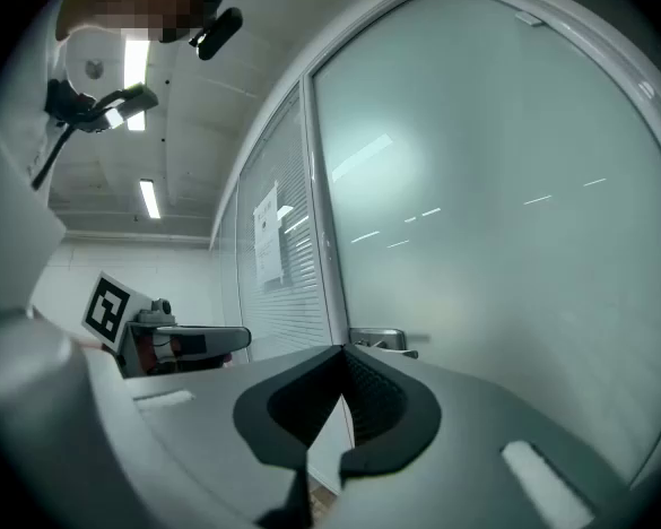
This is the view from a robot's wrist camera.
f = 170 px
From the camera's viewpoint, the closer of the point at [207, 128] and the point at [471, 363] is the point at [471, 363].
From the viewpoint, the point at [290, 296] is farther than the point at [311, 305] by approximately 10.1 centimeters.
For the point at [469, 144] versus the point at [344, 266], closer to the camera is the point at [469, 144].
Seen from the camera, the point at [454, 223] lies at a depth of 27.9 centimeters.
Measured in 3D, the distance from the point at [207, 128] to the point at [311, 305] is 260.7 centimeters.
